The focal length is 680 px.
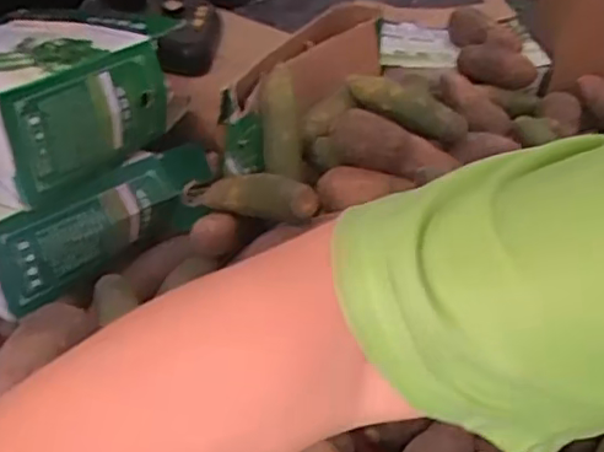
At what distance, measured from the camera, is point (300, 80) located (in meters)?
1.198

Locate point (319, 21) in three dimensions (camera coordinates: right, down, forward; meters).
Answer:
(0.028, -0.337, 1.156)

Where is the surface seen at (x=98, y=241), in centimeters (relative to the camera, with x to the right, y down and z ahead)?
(-26.6, 2.0, 87.9)

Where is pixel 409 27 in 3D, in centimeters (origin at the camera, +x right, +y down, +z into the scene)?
(23.0, -42.5, 151.5)

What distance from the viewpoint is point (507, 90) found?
4.428ft

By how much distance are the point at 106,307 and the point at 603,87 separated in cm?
108.2

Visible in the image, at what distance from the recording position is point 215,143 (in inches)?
42.47

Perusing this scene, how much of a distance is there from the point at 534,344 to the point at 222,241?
71.9 cm

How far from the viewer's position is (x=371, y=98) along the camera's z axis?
1035 mm

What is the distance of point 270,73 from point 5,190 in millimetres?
459

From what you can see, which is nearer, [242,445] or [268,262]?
[242,445]

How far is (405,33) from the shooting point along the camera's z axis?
148.7cm

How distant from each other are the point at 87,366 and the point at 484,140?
36.01 inches

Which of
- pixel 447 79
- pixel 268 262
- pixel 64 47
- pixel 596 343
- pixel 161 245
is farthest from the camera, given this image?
pixel 447 79

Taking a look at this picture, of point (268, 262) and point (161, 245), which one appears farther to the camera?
point (161, 245)

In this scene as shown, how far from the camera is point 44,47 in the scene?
87.8cm

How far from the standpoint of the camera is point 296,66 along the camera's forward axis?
3.814 feet

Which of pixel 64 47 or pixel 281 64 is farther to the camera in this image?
pixel 281 64

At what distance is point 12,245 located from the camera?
79.6cm

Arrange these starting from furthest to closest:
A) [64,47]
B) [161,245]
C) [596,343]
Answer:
[161,245]
[64,47]
[596,343]

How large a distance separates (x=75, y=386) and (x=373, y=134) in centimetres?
74.8

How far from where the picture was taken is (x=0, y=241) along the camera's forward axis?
783 mm

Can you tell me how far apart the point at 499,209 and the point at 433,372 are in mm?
57
